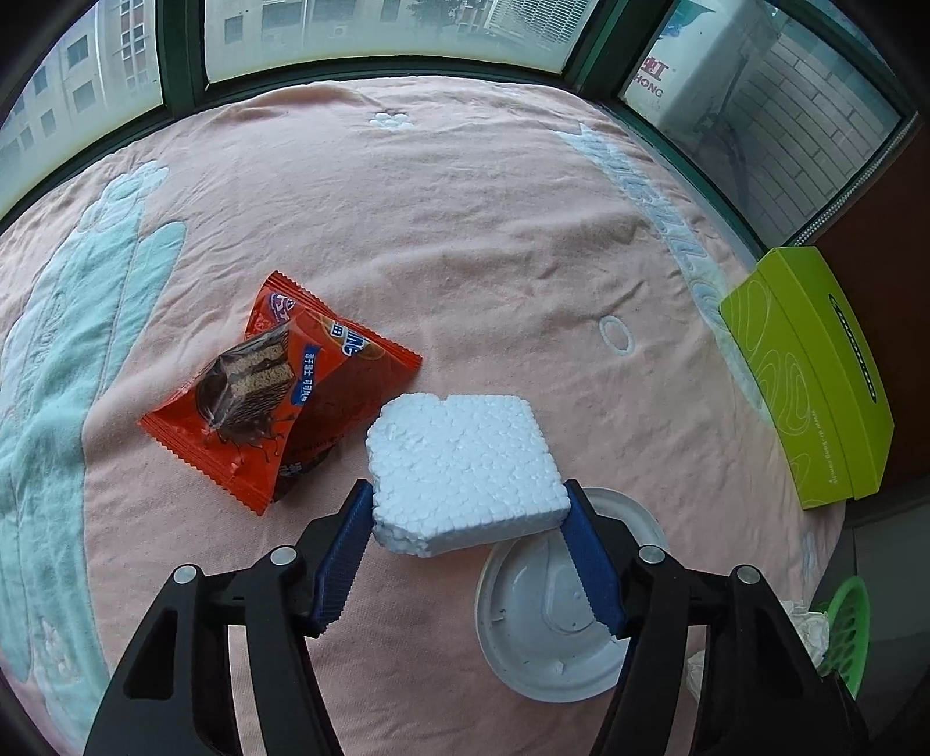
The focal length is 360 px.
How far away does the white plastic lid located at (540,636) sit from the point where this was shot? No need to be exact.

Somewhere near 13 cm.

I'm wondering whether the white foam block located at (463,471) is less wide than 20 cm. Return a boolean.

True

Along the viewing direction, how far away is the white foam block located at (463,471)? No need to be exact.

Around 11 cm.

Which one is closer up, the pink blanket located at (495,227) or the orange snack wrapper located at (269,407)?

The orange snack wrapper is closer to the camera.

